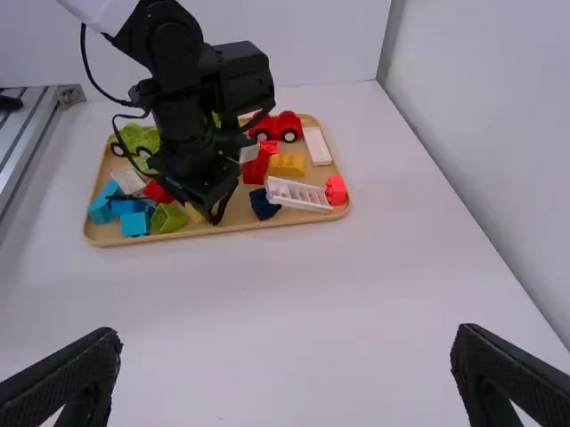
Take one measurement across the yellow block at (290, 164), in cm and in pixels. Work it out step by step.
Actual span ≈ 5.8 cm
Edges: (269, 163), (305, 166)
Span in the image = √((305 - 269)² + (166 - 163)²) = 36 px
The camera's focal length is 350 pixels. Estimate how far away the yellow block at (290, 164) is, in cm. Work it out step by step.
Distance = focal length · actual span / span in the image = 350 · 5.8 / 36 = 56.4 cm
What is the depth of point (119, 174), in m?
0.538
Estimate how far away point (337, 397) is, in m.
0.350
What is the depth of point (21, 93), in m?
0.665
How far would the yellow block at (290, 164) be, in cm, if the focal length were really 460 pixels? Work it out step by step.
Distance = focal length · actual span / span in the image = 460 · 5.8 / 36 = 74.1 cm
